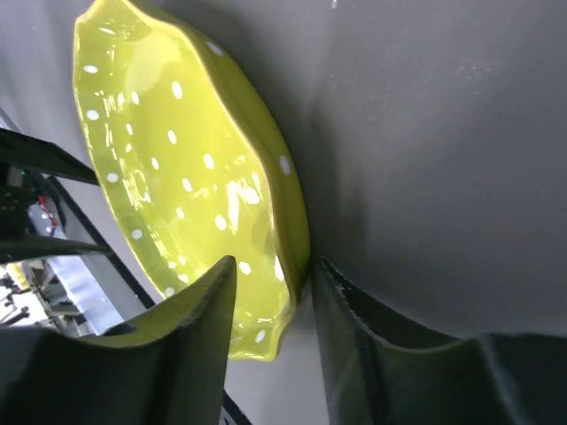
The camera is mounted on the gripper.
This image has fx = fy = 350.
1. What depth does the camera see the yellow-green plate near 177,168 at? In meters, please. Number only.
0.189
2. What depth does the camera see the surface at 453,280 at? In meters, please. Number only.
0.108
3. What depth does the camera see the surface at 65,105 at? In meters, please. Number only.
0.323
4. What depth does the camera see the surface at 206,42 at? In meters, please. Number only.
0.121
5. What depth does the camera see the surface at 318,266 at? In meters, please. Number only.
0.132
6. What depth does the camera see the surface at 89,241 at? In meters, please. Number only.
0.489
